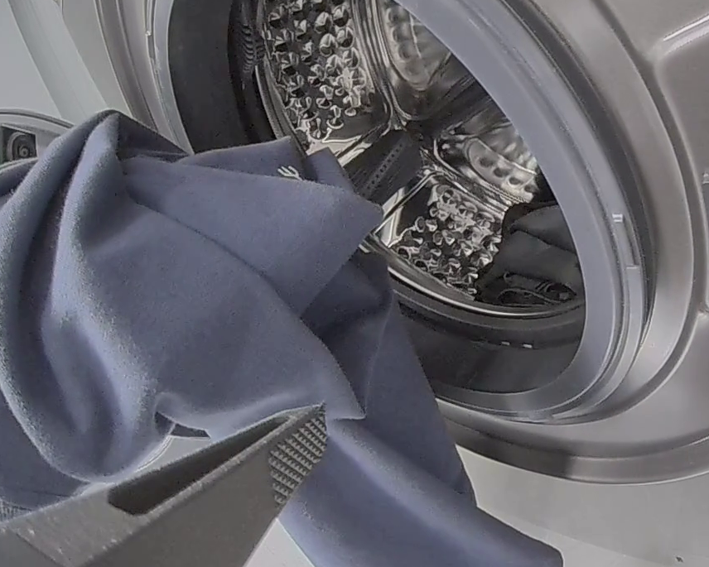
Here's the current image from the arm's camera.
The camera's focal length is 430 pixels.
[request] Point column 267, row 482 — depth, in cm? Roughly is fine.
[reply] around 9 cm
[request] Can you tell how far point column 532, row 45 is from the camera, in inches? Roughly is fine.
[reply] around 4 in
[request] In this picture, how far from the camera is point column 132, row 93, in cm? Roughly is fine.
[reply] around 34 cm
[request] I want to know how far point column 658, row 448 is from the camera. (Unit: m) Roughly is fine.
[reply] around 0.19 m
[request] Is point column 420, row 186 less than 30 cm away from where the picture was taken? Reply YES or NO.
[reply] NO
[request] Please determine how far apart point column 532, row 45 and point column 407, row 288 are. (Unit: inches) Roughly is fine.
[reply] around 12 in
